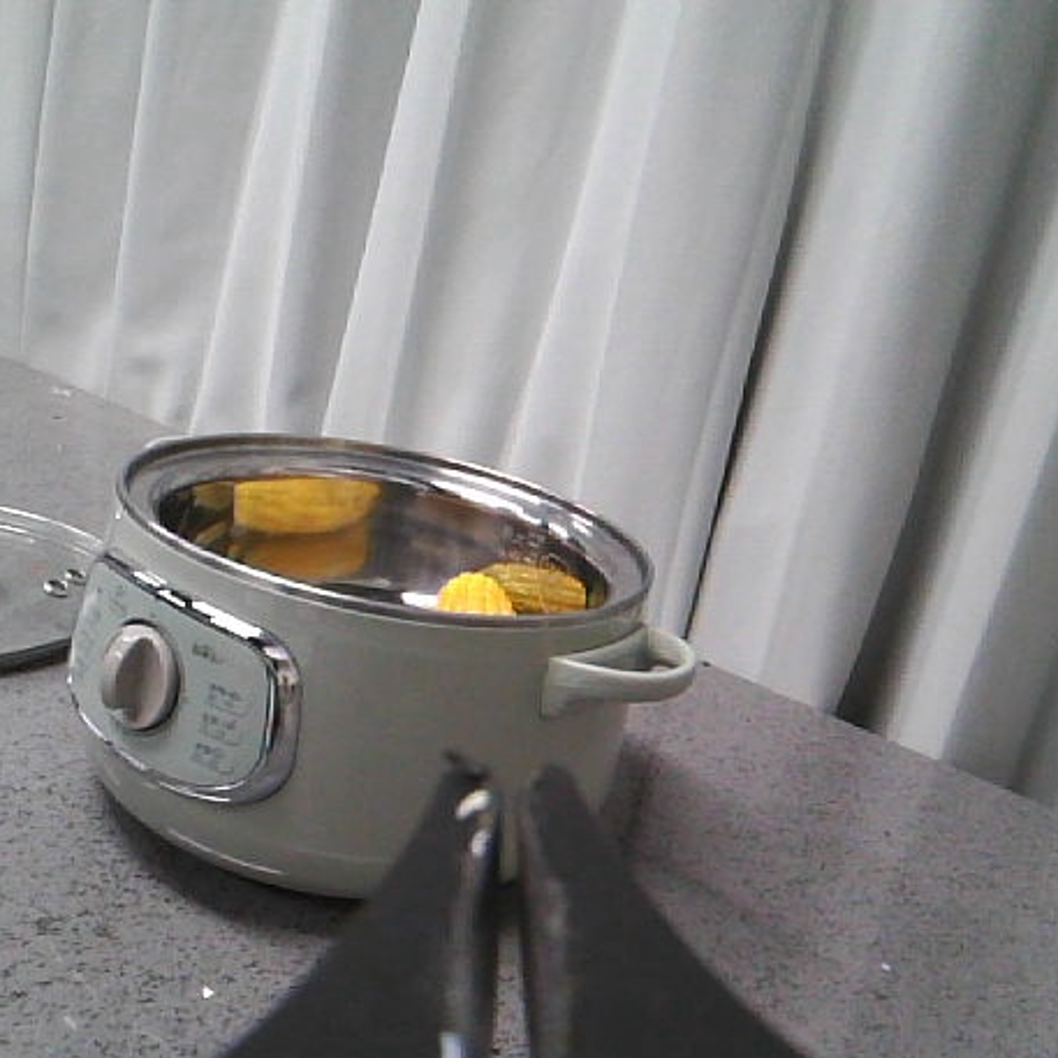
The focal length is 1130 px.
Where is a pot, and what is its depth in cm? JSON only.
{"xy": [353, 672], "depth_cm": 40.6}
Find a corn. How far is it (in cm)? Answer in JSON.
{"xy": [512, 586], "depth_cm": 58.1}
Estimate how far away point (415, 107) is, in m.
0.880
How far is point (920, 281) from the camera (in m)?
0.710
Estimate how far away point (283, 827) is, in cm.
42.1
